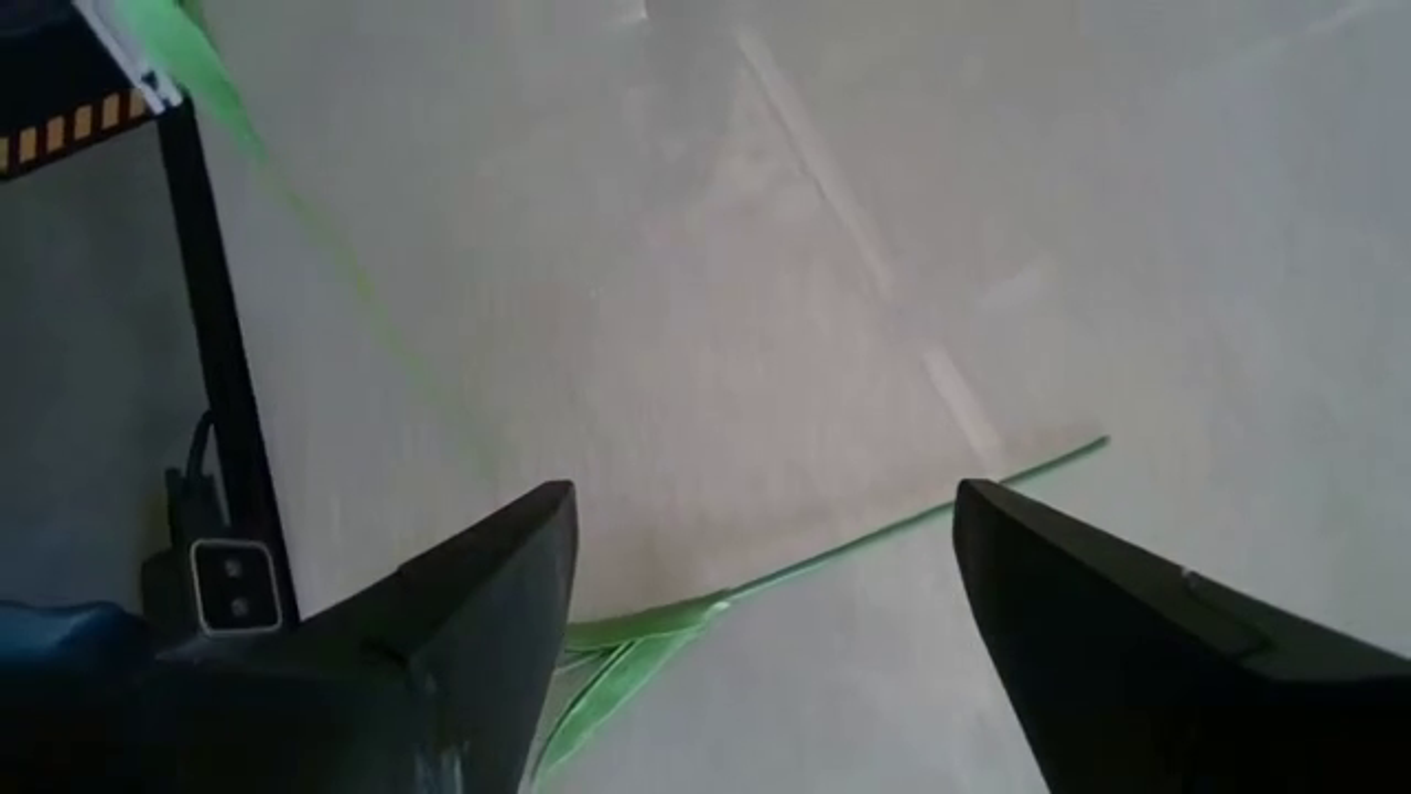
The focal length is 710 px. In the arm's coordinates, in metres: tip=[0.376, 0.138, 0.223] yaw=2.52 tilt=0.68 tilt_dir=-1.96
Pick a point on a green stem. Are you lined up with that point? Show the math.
Green stem: at (878, 537)
Spot straight below the gripper: (819, 574)
Offset right in the image ≈ 0.027 m
Offset up in the image ≈ 0.016 m
Image right, in the arm's axes = (cos(yaw), sin(yaw)) = (cos(2.52), sin(2.52)) = (-0.813, 0.582)
Image up, in the arm's axes = (-sin(yaw), cos(yaw)) = (-0.582, -0.813)
Move = offset right × image right + offset up × image up = 0.027 × (-0.813, 0.582) + 0.016 × (-0.582, -0.813) = (-0.031, 0.003) m
Target = tip + move = (0.376, 0.138) + (-0.031, 0.003) = (0.345, 0.141) m
Length of the move = √((-0.031)² + 0.003²) = 0.031 m
Lined up (within 0.02 m)? 0.031 ≥ 0.02, so no
